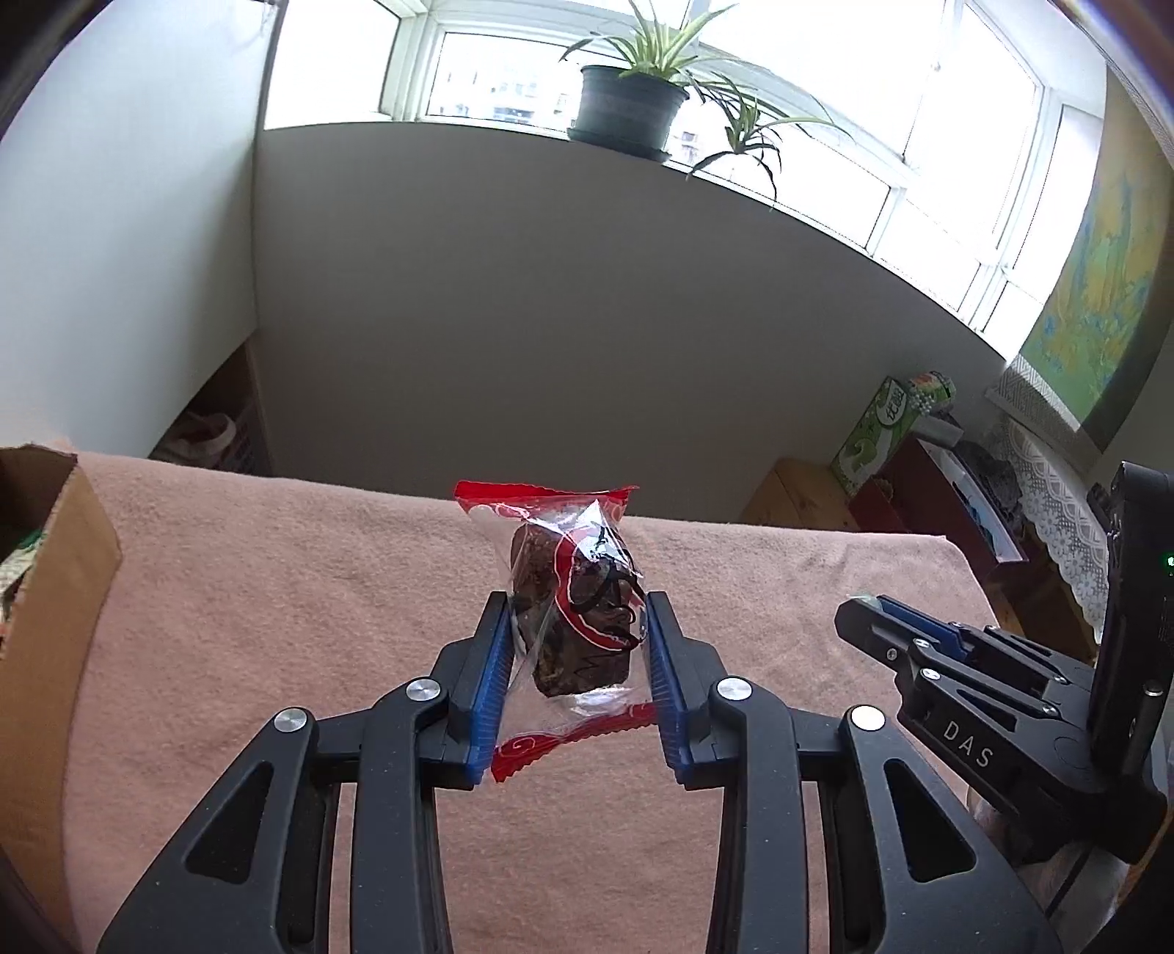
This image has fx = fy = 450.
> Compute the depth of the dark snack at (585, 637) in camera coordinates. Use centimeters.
10.0 cm, roughly.
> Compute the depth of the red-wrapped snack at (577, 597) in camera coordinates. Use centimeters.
10.4 cm, roughly.
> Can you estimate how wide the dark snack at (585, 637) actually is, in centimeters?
Somewhere near 2.8 cm.
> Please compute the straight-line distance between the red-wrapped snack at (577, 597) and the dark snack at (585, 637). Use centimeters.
approx 1.0 cm
